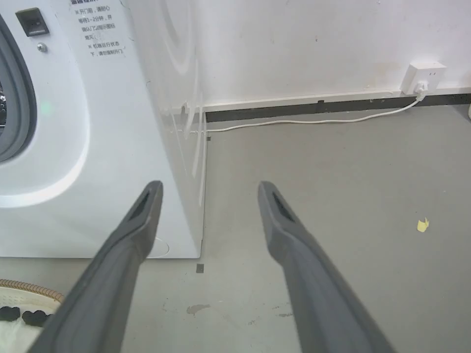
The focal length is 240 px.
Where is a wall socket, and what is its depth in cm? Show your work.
Location: (423, 75)
Opposite edges: (404, 78), (442, 77)
Apparent size = sqrt((442 - 404)^2 + (78 - 77)^2) = 38 px
Actual size: about 10.8 cm
Distance from the camera = focal length * actual size / apparent size = 240 * 10.8 / 38 = 68.2 cm
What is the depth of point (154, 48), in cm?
25.1
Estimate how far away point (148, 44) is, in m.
0.230
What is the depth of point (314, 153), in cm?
71.0
